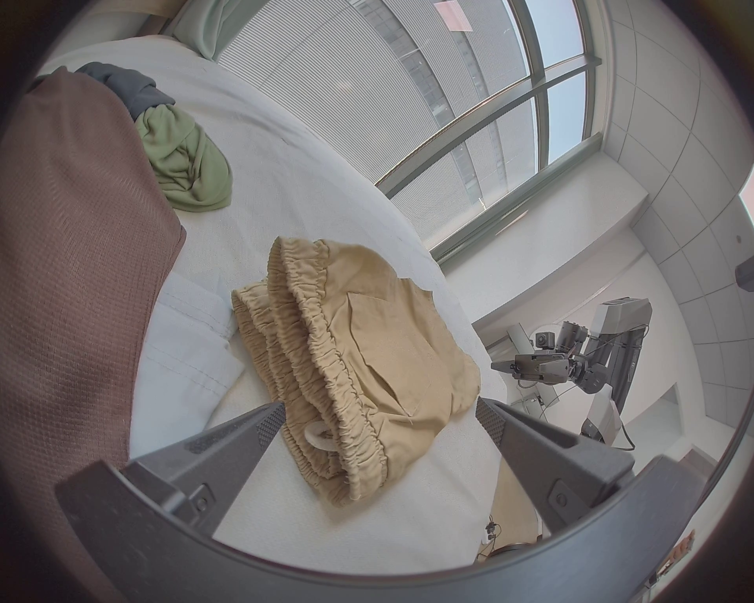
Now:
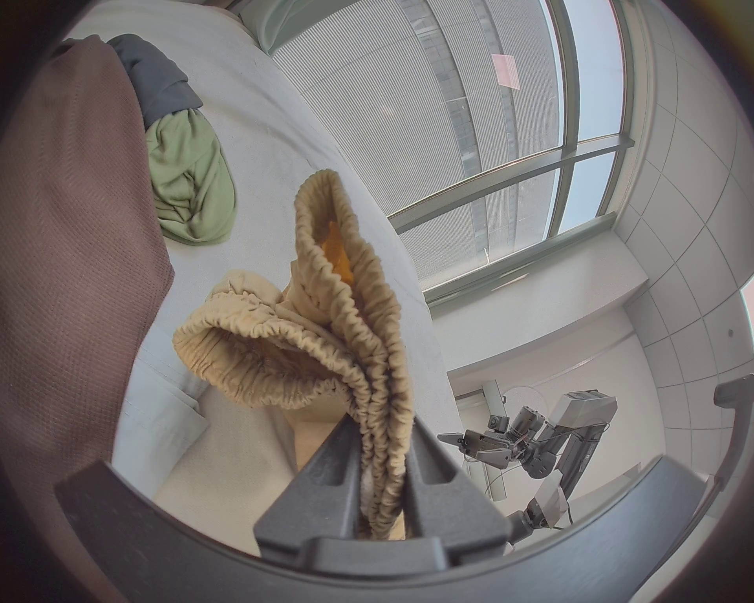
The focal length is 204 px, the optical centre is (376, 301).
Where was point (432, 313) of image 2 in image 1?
[443, 269]
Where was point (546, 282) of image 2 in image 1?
[547, 216]
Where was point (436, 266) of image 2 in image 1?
[434, 223]
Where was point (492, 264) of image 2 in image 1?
[489, 209]
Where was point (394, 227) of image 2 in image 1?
[384, 192]
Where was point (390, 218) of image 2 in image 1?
[377, 185]
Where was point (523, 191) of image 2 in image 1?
[503, 129]
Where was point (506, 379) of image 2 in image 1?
[529, 321]
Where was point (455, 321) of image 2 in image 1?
[467, 274]
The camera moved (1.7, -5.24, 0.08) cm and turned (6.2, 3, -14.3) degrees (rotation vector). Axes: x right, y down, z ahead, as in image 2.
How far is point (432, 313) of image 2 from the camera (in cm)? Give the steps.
Match in image 1: (443, 269)
Lens distortion: small
Corrected for the turn = (443, 269) rotated by (-6.2, -3, 14.3) degrees = (434, 307)
Parallax in y = 307 - 313 = -6 px, too small to triangulate
Estimated depth ≈ 226.2 cm
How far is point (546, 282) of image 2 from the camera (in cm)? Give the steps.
Match in image 1: (547, 216)
Lens distortion: too large to triangulate
Estimated depth ≈ 177.7 cm
